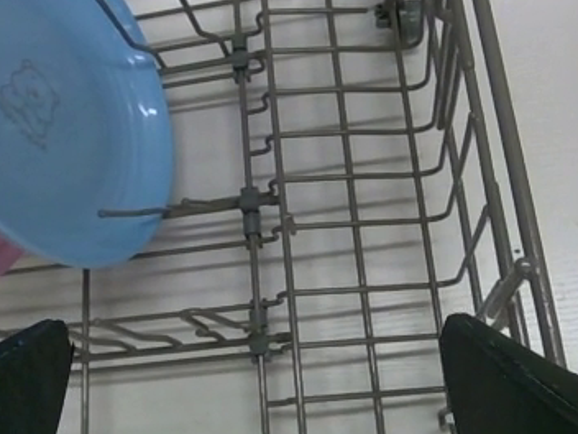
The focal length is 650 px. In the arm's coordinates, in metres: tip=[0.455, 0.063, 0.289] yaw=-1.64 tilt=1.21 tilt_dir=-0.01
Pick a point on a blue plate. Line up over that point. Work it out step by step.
Blue plate: pixel (22, 76)
Spot straight below the gripper: (339, 414)
Offset right in the image: about -0.142 m
Offset up in the image: about 0.158 m
Image right, in the arm's axes = (cos(yaw), sin(yaw)) = (cos(-1.64), sin(-1.64)) = (-0.069, -0.998)
Image up, in the arm's axes = (-sin(yaw), cos(yaw)) = (0.998, -0.069)
Move = offset right * image right + offset up * image up = -0.142 * (-0.069, -0.998) + 0.158 * (0.998, -0.069) = (0.167, 0.131) m
Target = tip + move = (0.455, 0.063) + (0.167, 0.131) = (0.622, 0.194) m
Length of the move = sqrt(0.167^2 + 0.131^2) = 0.212 m
Already lined up (within 0.02 m)? 0.212 >= 0.02, so no
